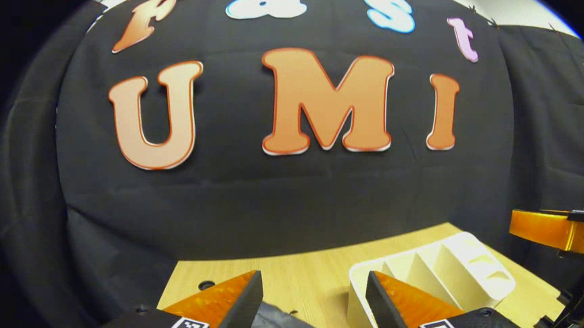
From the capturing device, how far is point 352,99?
0.565 meters

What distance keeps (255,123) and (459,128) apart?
745 mm

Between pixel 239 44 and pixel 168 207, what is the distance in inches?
22.09

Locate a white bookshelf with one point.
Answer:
[442, 271]

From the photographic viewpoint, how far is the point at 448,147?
0.669 metres

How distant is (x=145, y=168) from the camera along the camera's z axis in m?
0.532

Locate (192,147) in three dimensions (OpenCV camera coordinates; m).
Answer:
(-0.269, -0.058, 0.542)

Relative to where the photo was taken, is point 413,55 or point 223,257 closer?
point 413,55

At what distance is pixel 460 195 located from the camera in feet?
2.480

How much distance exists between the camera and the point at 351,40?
50.8 cm

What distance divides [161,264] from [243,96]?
720mm

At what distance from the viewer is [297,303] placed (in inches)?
17.70

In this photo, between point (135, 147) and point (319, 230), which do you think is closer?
point (135, 147)

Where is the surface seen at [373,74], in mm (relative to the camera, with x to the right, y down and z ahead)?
(228, -304, 551)

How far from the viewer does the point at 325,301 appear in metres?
0.451

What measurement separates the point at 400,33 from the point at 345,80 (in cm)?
29.8

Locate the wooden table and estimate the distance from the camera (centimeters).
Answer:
(321,258), 65.3 centimeters

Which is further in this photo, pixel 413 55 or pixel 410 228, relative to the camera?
pixel 410 228

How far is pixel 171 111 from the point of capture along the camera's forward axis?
50.5 centimetres
